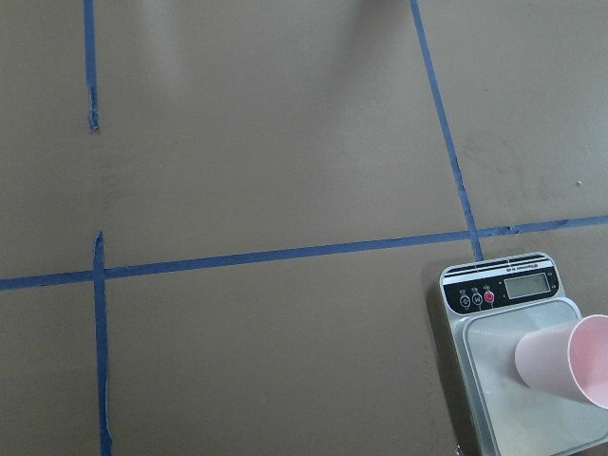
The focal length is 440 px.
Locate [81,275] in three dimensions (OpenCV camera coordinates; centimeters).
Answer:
(-21.0, 4.3, 41.5)

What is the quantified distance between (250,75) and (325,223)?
0.193 meters

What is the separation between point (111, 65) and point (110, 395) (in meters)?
0.339

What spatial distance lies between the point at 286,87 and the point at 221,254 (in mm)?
210

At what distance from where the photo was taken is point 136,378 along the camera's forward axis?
0.401 metres

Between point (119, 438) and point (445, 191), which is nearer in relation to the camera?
point (119, 438)

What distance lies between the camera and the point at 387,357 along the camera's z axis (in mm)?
453

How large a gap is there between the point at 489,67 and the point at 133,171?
46.6 cm

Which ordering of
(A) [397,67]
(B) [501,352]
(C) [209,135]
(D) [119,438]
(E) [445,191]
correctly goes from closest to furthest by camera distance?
1. (D) [119,438]
2. (B) [501,352]
3. (C) [209,135]
4. (E) [445,191]
5. (A) [397,67]

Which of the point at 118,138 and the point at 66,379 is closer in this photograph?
the point at 66,379

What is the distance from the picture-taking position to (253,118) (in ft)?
1.622

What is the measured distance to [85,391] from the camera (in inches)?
15.33

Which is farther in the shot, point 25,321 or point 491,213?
point 491,213

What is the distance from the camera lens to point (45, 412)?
37.9 centimetres

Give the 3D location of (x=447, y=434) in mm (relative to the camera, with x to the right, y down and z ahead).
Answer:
(144, 206, 444)

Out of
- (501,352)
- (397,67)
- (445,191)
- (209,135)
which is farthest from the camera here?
(397,67)

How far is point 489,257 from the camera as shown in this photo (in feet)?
1.666

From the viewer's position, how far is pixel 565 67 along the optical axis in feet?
2.009

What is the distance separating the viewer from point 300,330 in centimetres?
44.2

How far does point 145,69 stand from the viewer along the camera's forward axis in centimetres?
48.4

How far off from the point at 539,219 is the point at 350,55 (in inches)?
12.02

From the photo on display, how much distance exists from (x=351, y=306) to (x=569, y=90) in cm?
43.8

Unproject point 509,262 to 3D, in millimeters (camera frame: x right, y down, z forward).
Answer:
(227, 36, 490)
